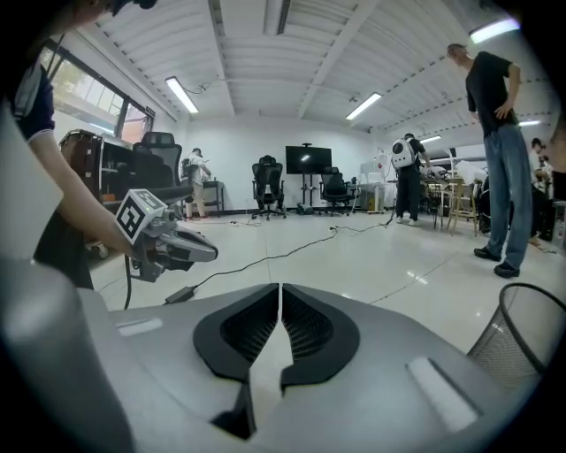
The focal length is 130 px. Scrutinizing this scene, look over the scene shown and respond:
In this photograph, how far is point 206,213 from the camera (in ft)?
10.65

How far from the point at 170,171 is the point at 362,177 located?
151.84 inches

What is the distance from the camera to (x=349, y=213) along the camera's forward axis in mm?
2825

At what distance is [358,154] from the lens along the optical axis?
3.71m

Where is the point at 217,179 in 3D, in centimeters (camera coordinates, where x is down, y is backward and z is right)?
(-114.3, -325.7, -170.7)

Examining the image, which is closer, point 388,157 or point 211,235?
point 211,235

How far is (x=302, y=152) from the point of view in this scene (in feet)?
10.32

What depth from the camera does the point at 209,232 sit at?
1.63 meters

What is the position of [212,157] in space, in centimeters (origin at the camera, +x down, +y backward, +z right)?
(-172.3, -314.3, -186.5)

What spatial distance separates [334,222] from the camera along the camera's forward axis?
206.2 cm

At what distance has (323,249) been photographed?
0.99m

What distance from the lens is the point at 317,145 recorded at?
348.4 cm

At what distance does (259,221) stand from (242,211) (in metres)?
1.36

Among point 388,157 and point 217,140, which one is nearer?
point 217,140

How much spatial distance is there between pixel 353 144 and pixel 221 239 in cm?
458.4

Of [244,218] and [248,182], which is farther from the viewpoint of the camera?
[248,182]

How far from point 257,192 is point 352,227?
1685mm

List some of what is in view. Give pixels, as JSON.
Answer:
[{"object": "wastebasket", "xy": [522, 341]}]
